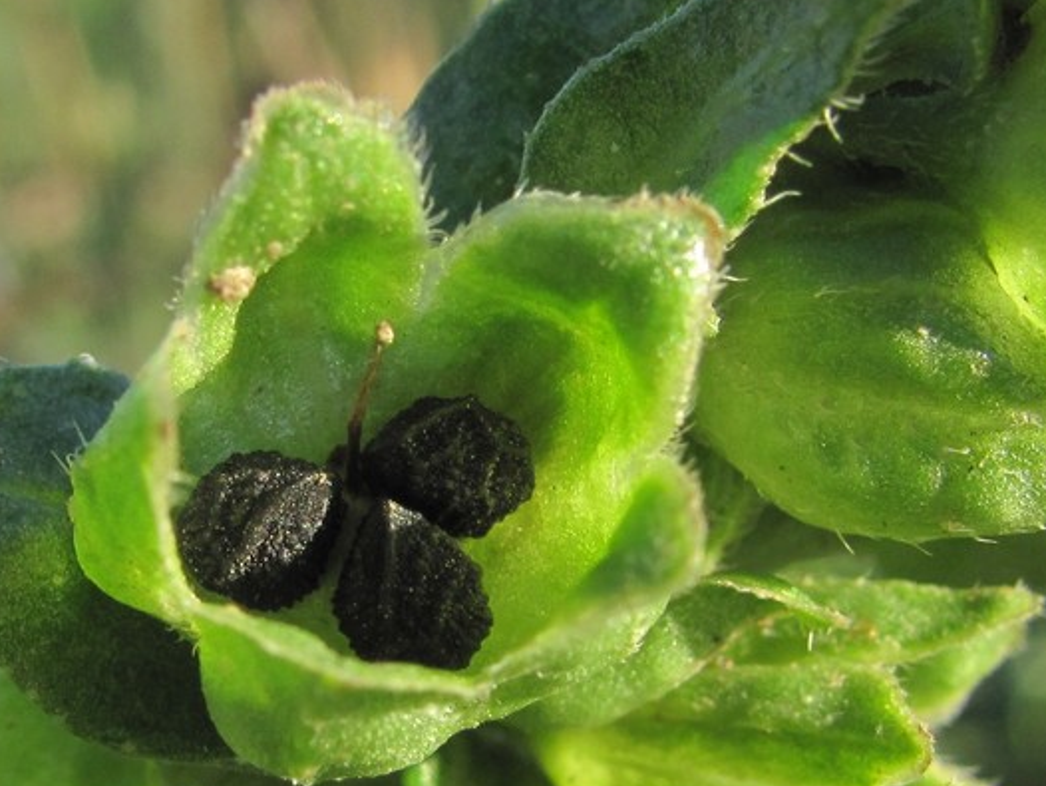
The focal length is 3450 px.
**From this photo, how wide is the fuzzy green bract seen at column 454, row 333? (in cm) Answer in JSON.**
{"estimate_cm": 1.2}

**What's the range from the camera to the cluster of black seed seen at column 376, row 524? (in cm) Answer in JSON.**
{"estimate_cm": 7.0}

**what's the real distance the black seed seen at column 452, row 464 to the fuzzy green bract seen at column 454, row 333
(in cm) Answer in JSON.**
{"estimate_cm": 0.3}

